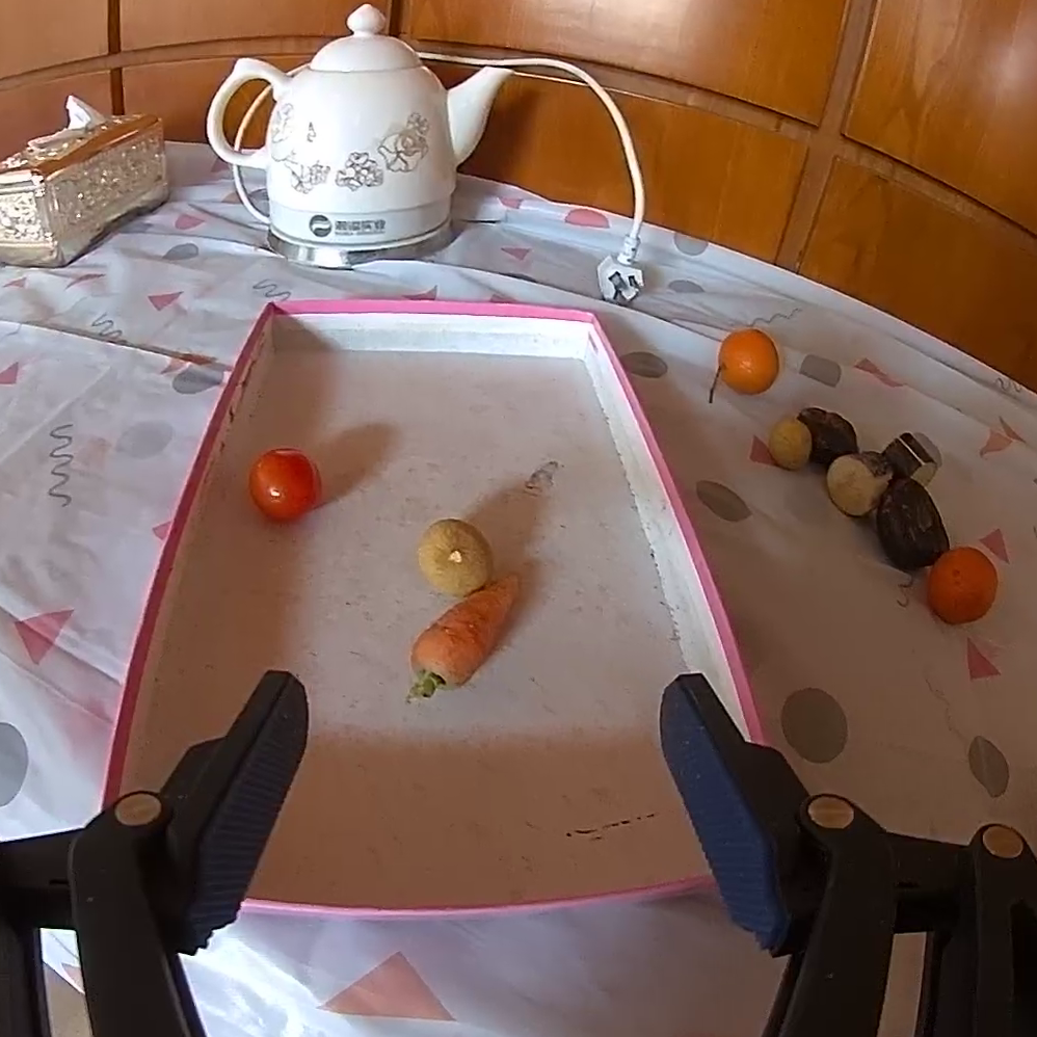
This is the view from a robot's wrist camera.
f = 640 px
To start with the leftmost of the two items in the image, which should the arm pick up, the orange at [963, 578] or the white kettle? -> The white kettle
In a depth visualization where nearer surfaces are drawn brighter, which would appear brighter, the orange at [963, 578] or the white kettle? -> The orange
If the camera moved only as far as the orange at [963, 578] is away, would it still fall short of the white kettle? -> Yes
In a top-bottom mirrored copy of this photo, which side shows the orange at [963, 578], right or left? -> Right
